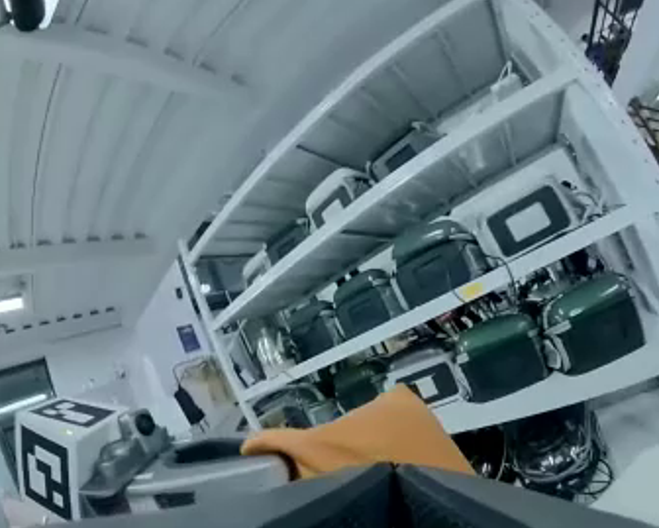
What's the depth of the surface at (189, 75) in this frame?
1.63 m.
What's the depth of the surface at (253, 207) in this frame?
1.55 m.
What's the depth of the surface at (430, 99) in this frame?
1.25 m.
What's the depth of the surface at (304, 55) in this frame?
1.77 m.
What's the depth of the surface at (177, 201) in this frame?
2.78 m.
